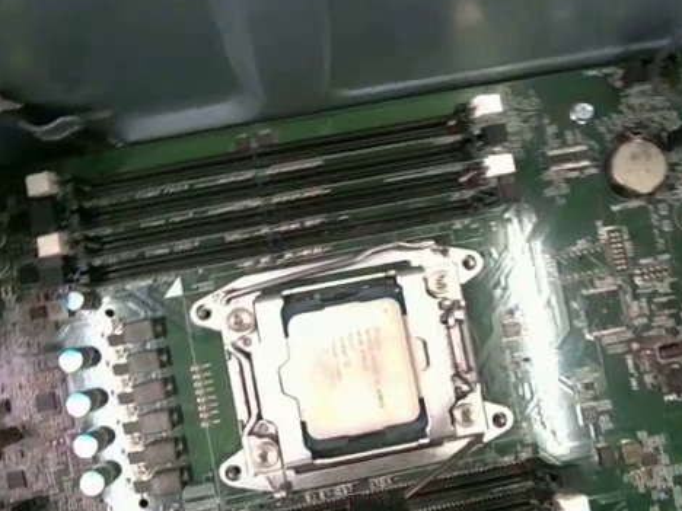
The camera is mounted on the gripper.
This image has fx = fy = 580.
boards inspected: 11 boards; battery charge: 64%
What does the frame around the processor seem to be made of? It seems to be made of shiny metal.
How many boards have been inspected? 11 boards have been inspected.
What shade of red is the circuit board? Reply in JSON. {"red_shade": null, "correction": "The circuit board is green, not red."}
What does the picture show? A close view of a computer motherboard with a processor held in its socket, memory slots beside it and a round coin-shaped battery near the right edge.
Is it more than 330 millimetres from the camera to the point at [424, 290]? no
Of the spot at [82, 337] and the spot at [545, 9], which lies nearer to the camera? the spot at [545, 9]
